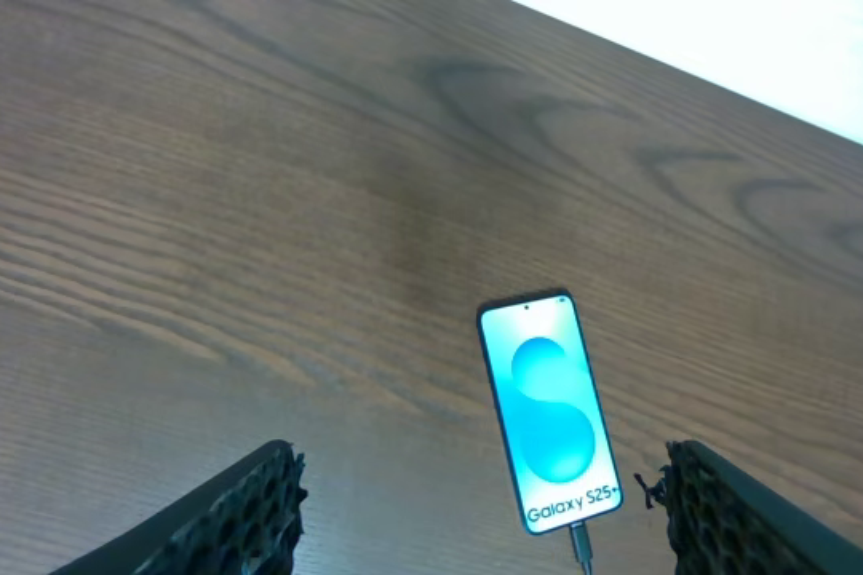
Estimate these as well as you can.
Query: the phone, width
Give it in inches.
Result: Probably around 2.9 inches.
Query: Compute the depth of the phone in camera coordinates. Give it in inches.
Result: It's roughly 14.1 inches from the lens.
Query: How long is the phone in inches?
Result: Somewhere around 6.3 inches.
